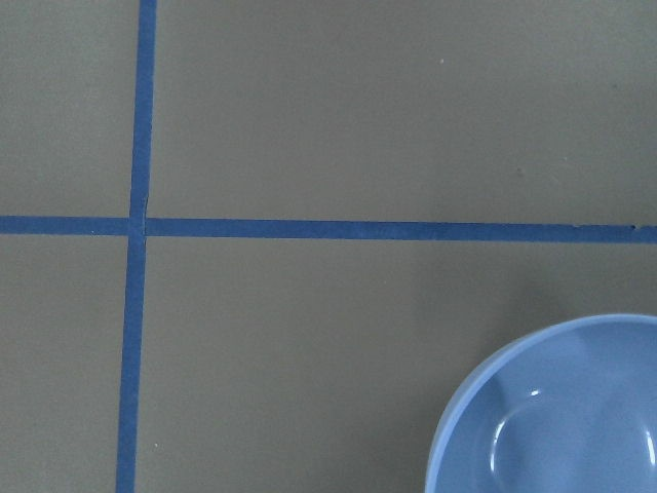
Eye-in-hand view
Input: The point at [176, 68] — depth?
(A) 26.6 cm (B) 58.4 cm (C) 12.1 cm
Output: A
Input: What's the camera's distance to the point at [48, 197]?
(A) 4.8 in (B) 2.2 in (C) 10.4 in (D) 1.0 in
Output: C
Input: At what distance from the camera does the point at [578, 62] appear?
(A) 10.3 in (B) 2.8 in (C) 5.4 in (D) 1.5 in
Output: A
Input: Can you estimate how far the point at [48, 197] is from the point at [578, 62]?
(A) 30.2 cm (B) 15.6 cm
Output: A
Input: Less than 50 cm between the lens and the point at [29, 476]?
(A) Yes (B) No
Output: A
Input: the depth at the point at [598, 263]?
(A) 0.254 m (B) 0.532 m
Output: A
